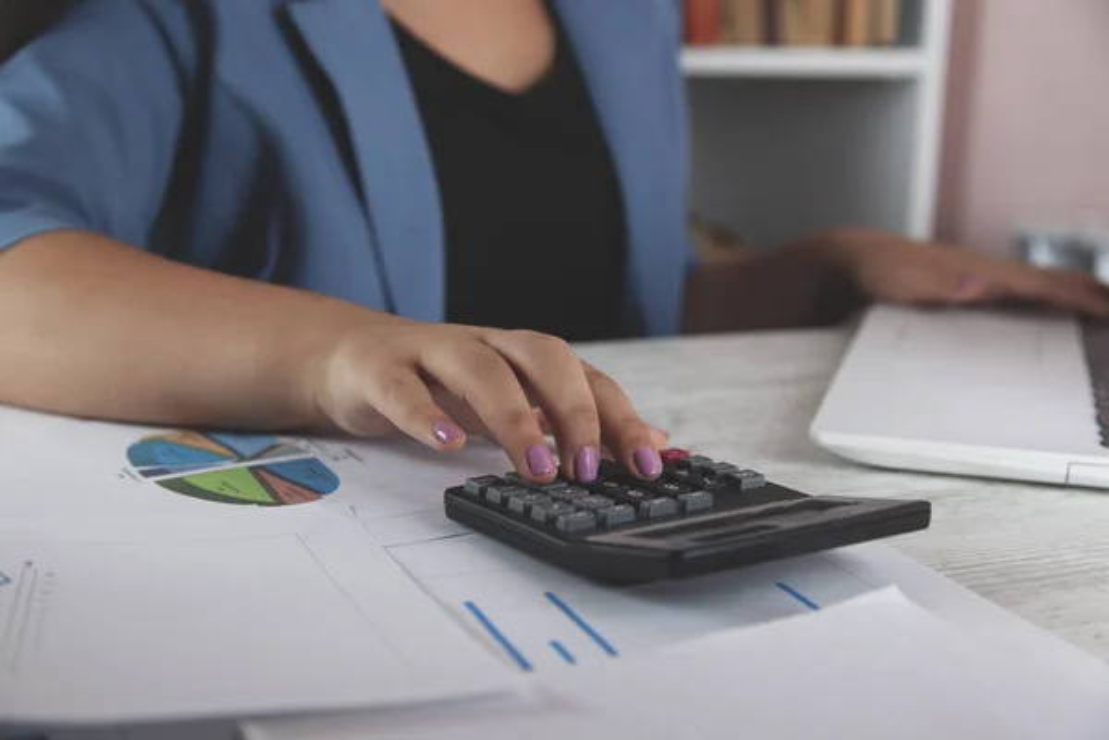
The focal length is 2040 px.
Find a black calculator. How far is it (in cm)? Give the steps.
Pixel: (670, 520)
Edge pixels: (448, 513), (928, 520)
Size in the image = sqrt((928 - 448)**2 + (520 - 513)**2) = 480 px
Actual size ~ 18.5 cm
Depth = focal length * actual size / size in the image = 2040 * 18.5 / 480 = 78.6 cm
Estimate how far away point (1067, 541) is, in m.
0.84
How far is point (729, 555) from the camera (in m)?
0.75
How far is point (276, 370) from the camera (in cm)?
93.1
